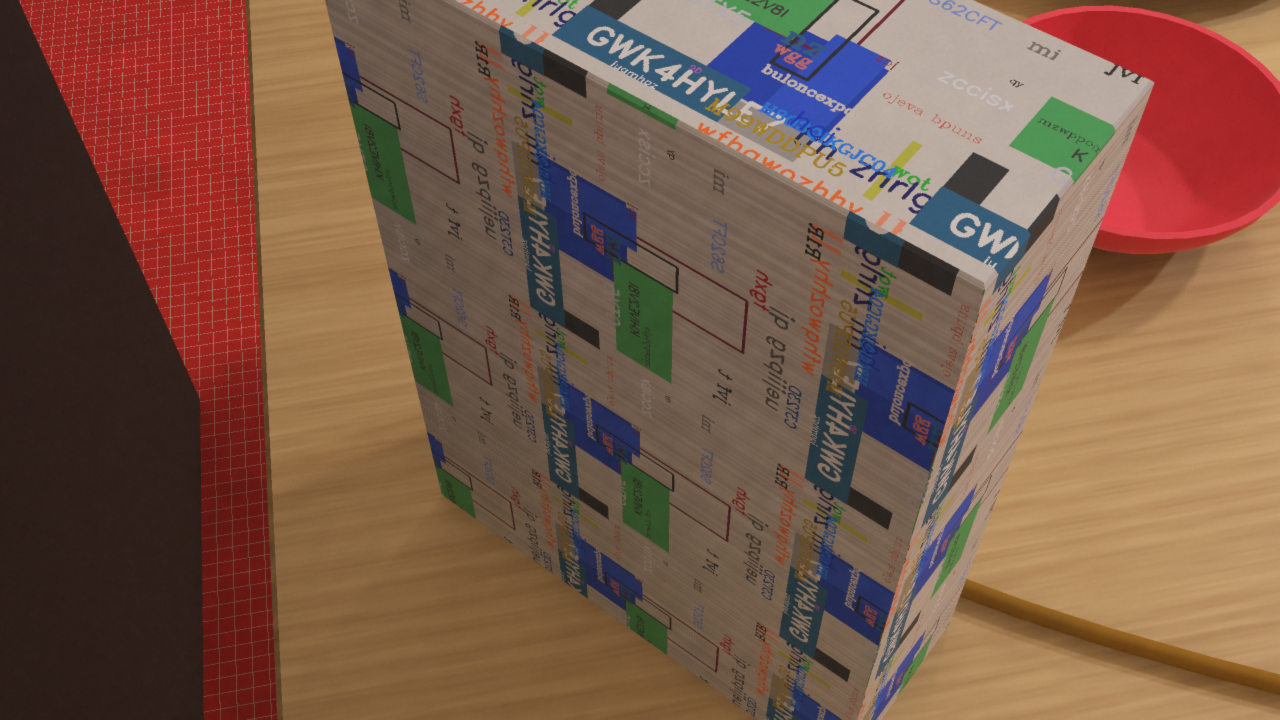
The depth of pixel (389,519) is 444 mm.
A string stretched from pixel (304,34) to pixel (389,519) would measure 239 mm.
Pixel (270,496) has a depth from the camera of 450 mm.
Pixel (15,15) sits 914 mm from the camera.
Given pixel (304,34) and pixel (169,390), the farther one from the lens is pixel (169,390).
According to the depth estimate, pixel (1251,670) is 405 mm from the camera.
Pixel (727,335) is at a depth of 276 mm.
